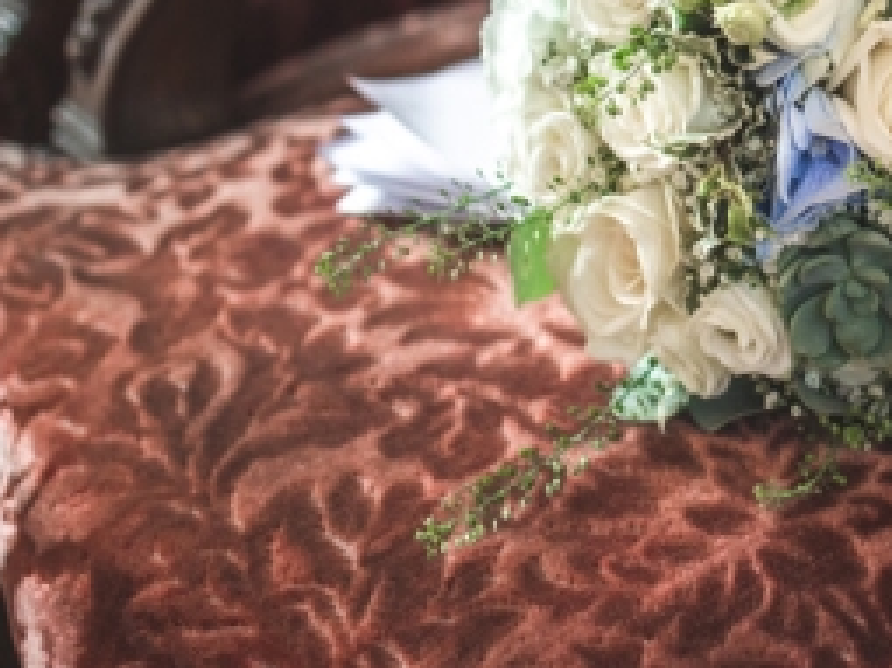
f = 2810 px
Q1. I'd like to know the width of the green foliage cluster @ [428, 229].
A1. 22mm

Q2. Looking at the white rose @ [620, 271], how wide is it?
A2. 54mm

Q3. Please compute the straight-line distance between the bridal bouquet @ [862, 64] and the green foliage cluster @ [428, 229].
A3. 253mm

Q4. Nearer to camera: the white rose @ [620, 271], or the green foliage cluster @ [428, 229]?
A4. The white rose

